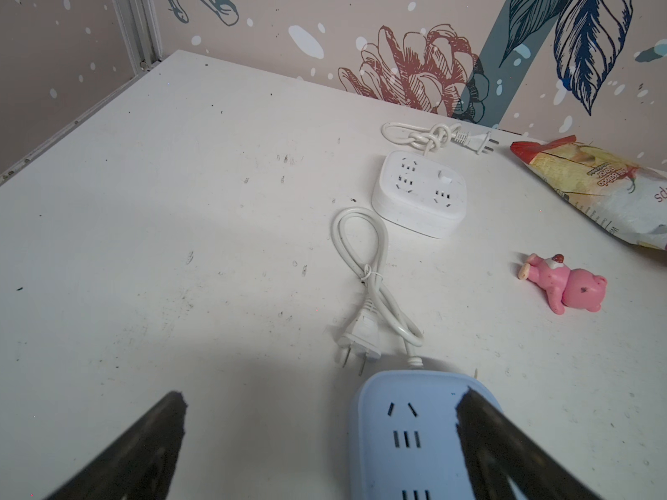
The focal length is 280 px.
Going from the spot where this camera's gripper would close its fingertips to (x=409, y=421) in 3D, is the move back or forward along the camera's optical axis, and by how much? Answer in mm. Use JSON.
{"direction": "forward", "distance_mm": 76}

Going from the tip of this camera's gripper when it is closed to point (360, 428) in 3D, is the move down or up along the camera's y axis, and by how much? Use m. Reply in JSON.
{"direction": "down", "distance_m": 0.046}

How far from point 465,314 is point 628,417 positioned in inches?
5.30

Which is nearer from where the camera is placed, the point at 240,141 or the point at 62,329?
the point at 62,329

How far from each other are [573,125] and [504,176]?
0.241 metres

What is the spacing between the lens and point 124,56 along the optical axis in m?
0.441

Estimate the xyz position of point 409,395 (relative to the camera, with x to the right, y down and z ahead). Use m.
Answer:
(0.047, 0.084, 0.180)

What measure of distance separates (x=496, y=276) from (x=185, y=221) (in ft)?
1.021

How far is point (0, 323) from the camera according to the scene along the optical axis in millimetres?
179

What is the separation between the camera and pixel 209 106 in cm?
37.6

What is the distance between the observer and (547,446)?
209 mm

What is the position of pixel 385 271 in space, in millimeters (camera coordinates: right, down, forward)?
(49, 18, 271)

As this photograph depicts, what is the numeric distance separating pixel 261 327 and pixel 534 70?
0.565m

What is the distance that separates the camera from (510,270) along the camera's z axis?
30.5 cm

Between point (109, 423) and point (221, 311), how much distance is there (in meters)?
0.087

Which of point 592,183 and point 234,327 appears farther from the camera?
point 592,183

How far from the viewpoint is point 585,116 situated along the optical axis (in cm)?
51.2

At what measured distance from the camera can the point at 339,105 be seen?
17.61 inches

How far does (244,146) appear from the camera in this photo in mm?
341

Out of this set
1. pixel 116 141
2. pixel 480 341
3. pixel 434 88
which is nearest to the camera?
pixel 480 341

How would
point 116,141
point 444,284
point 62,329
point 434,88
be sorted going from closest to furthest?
1. point 62,329
2. point 444,284
3. point 116,141
4. point 434,88

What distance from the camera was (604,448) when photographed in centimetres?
21.7

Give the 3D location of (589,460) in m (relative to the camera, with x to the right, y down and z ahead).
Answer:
(0.179, 0.138, 0.210)

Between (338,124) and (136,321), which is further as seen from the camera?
(338,124)

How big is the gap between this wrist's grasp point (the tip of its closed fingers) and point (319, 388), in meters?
0.112

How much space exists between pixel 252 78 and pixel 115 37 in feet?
0.710

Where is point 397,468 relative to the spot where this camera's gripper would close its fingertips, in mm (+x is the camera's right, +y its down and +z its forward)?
(39, 61, 61)
